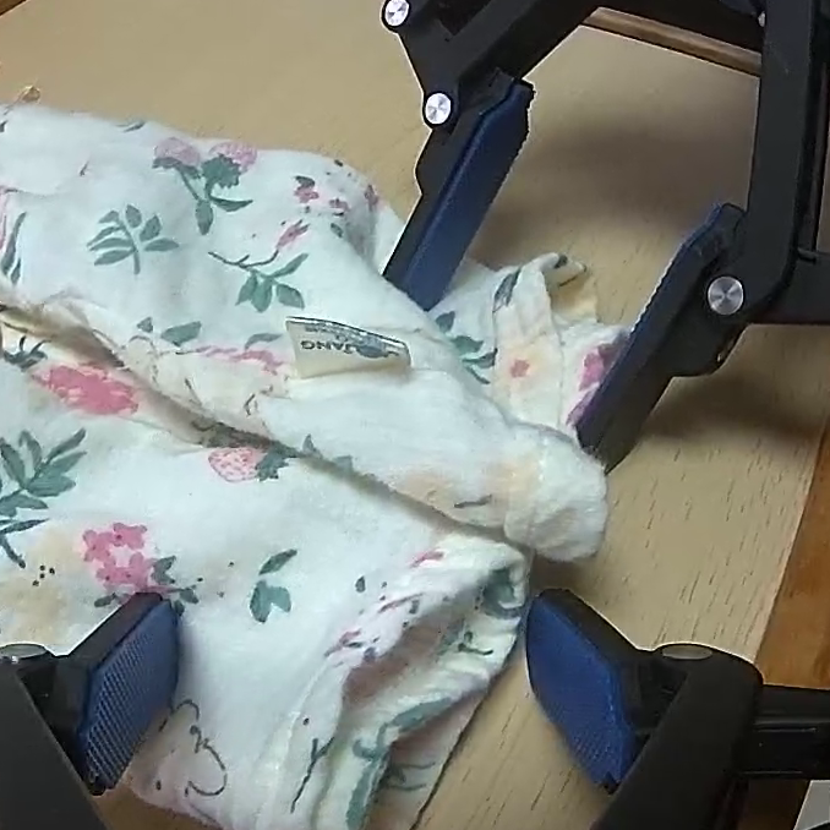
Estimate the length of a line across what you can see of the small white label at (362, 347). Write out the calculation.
Real size ≈ 2.1 cm
Edge pixels: (290, 347), (409, 347)
Size in pixels = 409 - 290 = 119 px
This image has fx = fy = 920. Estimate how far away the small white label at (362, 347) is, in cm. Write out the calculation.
Depth = focal length · real size / size in pixels = 920 · 2.1 / 119 = 16.2 cm
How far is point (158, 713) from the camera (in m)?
0.128
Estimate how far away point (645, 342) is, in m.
0.162
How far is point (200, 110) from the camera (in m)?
0.283
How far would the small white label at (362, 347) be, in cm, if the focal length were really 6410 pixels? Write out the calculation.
Depth = focal length · real size / size in pixels = 6410 · 2.1 / 119 = 113.1 cm
